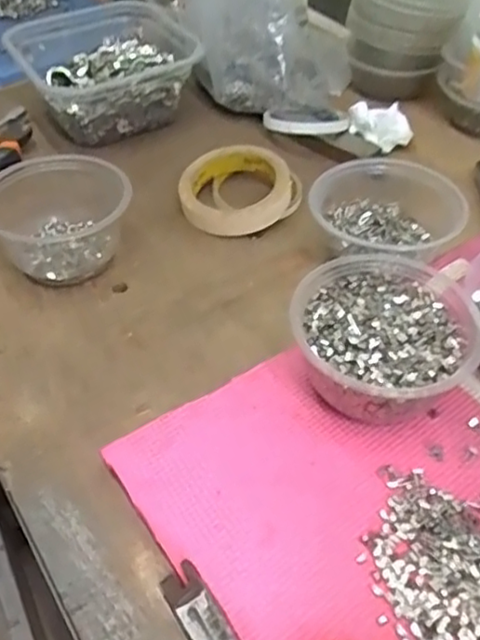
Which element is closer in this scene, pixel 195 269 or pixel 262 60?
pixel 195 269

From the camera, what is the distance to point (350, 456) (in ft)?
1.33

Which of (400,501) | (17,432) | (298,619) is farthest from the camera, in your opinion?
(17,432)

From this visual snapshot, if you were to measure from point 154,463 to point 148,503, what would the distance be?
0.99 inches

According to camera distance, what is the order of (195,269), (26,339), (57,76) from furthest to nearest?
(57,76), (195,269), (26,339)

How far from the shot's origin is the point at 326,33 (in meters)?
0.85

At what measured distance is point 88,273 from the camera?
519 mm

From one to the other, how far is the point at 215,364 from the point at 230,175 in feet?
0.72

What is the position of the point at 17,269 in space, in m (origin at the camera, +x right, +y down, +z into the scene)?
(-0.179, -0.041, 0.518)

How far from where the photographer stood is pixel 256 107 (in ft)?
2.24

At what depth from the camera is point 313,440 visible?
0.41 m

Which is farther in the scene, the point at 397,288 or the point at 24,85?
the point at 24,85

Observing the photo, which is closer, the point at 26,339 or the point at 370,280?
the point at 370,280

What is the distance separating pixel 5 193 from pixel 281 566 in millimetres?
360

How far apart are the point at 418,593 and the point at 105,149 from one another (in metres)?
0.49

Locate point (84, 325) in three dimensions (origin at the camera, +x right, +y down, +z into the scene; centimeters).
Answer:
(-11.8, 0.4, 48.9)

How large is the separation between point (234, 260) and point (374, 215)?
4.73 inches

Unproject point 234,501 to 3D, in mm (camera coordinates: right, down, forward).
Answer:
(-3, 107, 387)

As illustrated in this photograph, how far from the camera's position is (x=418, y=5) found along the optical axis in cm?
67.2

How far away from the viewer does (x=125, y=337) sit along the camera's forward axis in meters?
0.48

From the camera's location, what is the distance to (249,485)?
39.5cm

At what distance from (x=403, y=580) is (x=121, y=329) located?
256 millimetres

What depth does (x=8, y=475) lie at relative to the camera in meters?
0.41
